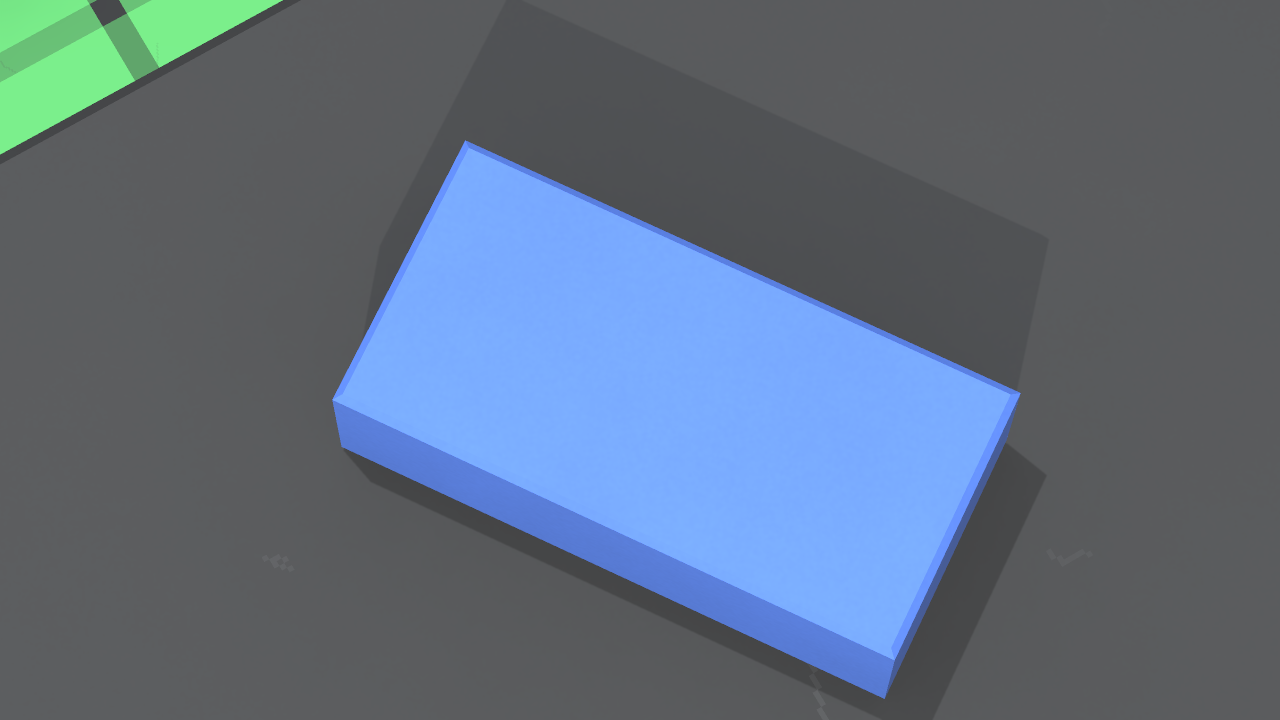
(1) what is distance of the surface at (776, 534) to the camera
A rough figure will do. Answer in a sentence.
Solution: From the lens, the surface at (776, 534) is about 629 mm away.
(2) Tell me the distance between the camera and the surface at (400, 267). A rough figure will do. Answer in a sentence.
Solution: Along the camera's viewing axis, the surface at (400, 267) is 640 mm out.
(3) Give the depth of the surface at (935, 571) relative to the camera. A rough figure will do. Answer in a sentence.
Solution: The surface at (935, 571) appears at a camera distance of 629 mm.
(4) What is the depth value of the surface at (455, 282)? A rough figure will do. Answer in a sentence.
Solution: The surface at (455, 282) appears at a camera distance of 638 mm.
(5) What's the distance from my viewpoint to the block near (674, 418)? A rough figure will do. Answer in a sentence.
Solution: Seen from the camera, the block near (674, 418) lies at a depth of 633 mm.
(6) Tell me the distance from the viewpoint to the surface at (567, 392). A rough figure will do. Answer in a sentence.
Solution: Seen from the camera, the surface at (567, 392) lies at a depth of 634 mm.
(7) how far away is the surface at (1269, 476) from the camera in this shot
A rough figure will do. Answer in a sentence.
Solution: The camera sees the surface at (1269, 476) at a depth of 658 mm.
